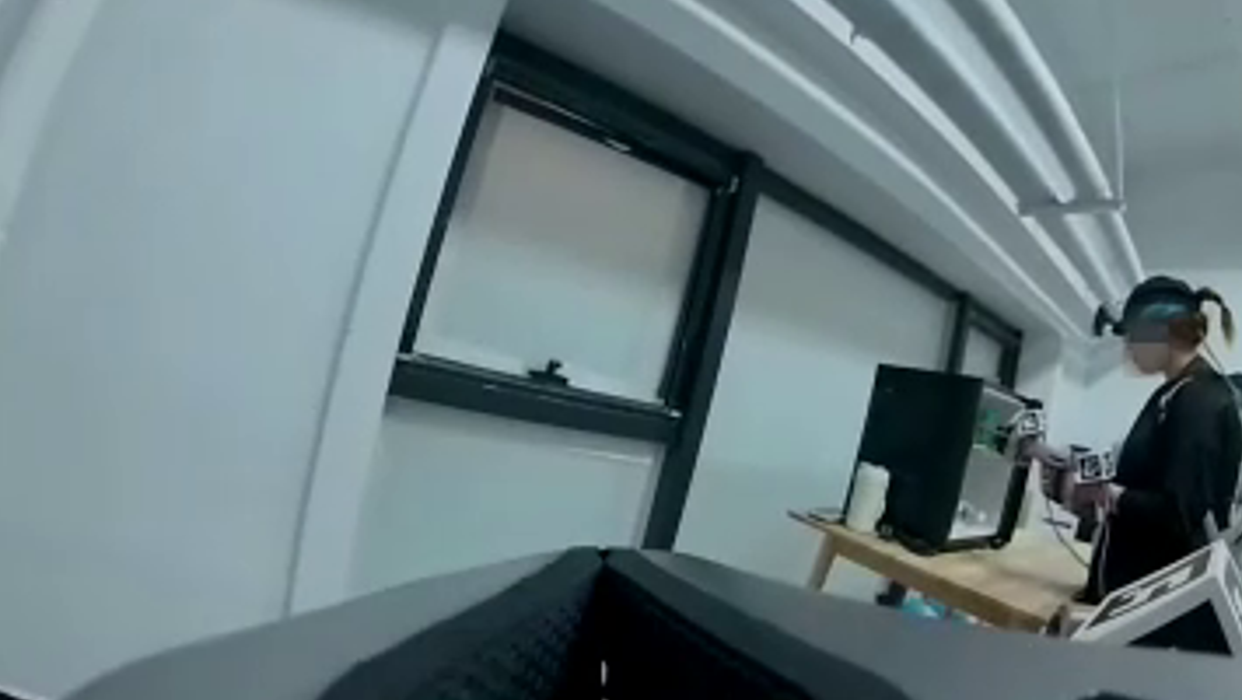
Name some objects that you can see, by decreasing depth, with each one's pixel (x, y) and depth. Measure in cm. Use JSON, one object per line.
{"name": "black framed window", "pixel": [823, 299], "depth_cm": 190.8}
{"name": "black framed window", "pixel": [582, 267], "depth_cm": 144.4}
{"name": "white cup", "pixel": [869, 488], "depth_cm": 131.1}
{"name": "black computer case", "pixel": [932, 432], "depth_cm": 129.1}

